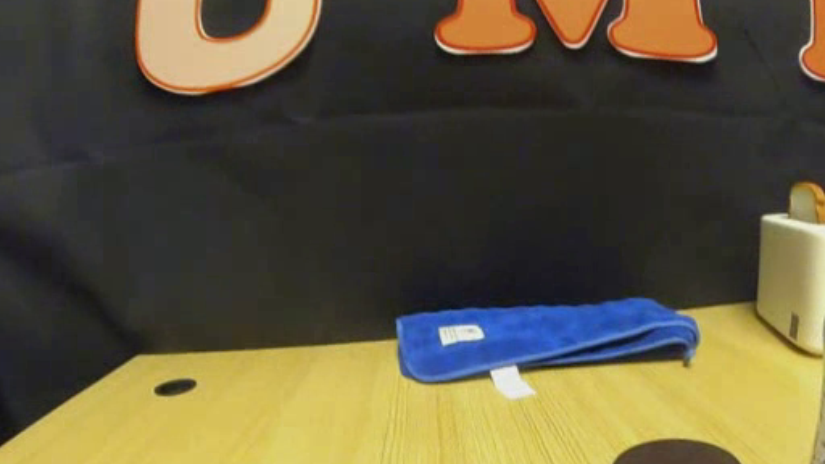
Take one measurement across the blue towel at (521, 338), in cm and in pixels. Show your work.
Real span ≈ 34.7 cm
Endpoints: (400, 349), (696, 324)
Span in the image = √((696 - 400)² + (349 - 324)²) = 297 px
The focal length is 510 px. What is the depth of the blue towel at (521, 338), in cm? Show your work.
Depth = focal length × real span / span in the image = 510 × 34.7 / 297 = 59.6 cm
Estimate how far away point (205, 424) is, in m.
0.448
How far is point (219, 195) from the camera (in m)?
0.583
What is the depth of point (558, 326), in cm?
60.6
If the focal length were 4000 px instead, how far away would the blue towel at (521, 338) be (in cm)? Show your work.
Depth = focal length × real span / span in the image = 4000 × 34.7 / 297 = 467.3 cm
